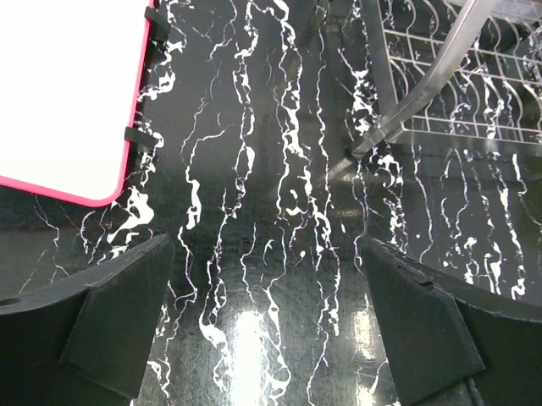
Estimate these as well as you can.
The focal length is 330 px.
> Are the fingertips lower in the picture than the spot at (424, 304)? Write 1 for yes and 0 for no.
0
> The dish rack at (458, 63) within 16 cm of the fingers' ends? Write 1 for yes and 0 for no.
0
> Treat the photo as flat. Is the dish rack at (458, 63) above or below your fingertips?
above
